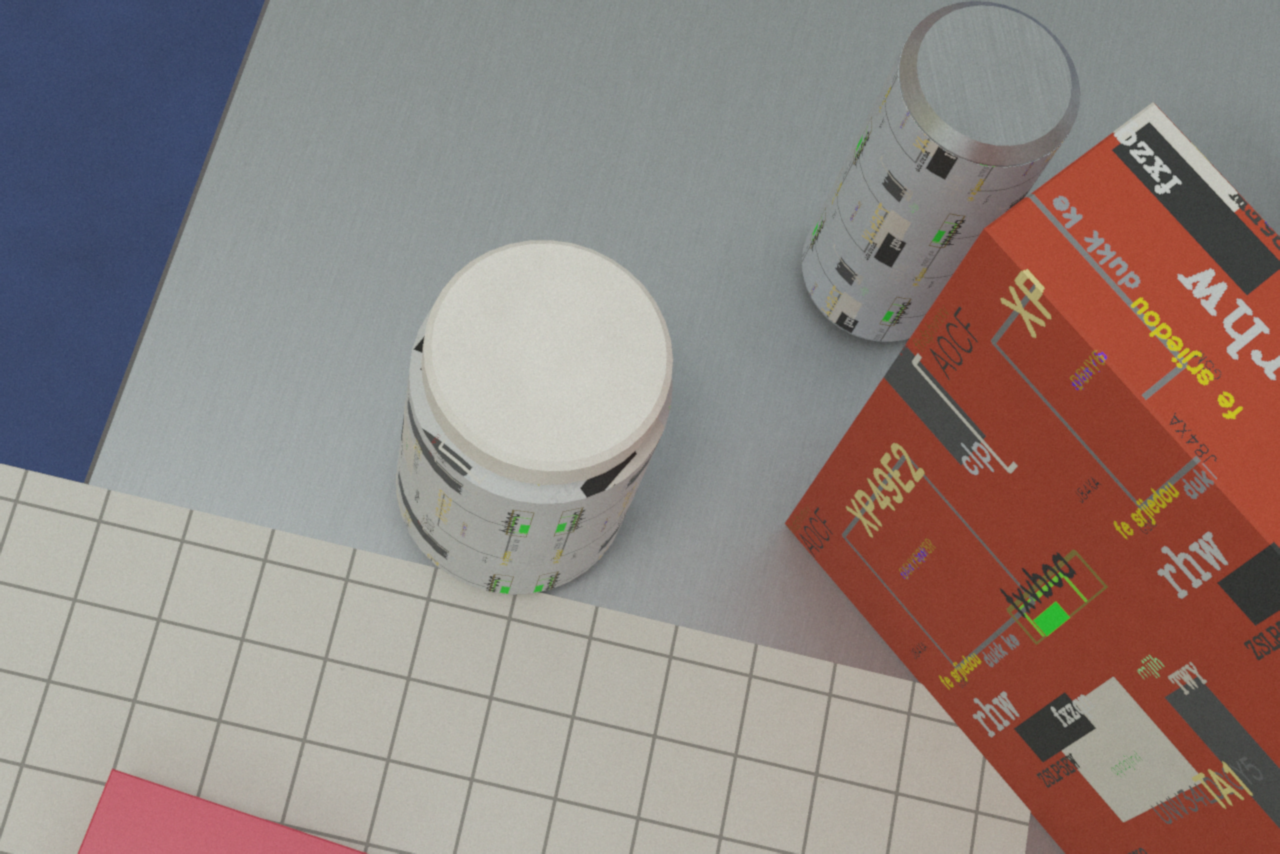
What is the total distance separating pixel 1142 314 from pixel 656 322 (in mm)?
145

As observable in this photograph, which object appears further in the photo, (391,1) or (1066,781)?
(391,1)

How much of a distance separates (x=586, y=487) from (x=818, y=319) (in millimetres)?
164

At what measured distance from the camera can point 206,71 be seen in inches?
64.57

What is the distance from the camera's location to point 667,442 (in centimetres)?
68.9

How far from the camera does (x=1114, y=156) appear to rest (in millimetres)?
496

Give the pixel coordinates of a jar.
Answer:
(531, 415)

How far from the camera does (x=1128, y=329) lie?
48.0 cm

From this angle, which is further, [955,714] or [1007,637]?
[955,714]

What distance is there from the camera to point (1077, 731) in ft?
1.971

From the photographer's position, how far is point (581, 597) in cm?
66.6

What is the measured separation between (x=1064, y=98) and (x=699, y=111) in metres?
0.169

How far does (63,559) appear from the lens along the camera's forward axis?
644mm

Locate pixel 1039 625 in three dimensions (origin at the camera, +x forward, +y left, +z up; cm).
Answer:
(58.1, -10.9, -5.4)

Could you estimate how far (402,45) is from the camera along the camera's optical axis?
0.726m

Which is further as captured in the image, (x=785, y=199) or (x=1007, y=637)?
(x=785, y=199)

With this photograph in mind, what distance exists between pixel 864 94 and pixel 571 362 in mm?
226

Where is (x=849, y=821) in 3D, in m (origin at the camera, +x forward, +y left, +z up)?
(0.652, -0.064, -0.121)
